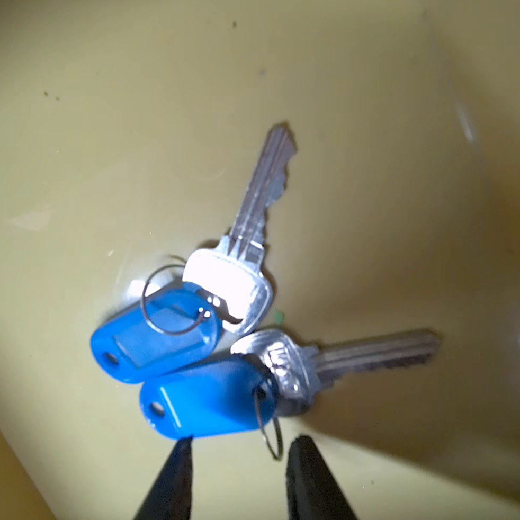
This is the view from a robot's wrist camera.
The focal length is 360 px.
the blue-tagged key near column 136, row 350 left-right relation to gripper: left
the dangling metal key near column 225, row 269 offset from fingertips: 1 centimetre to the left, then 4 centimetres up, then 2 centimetres forward
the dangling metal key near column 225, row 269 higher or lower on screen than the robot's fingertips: higher
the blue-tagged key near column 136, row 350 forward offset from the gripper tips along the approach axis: 2 centimetres
